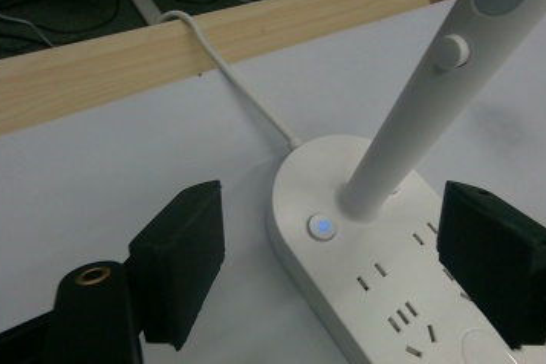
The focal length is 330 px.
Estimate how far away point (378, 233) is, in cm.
18.4
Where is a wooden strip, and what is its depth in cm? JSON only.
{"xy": [167, 58], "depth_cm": 28.7}
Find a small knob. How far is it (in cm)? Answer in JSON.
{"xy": [450, 51], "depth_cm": 9.4}
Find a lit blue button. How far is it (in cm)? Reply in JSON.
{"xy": [323, 225], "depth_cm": 17.9}
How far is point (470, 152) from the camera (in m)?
0.273
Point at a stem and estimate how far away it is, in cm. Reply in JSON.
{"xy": [413, 118], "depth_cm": 12.0}
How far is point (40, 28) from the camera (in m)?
1.023
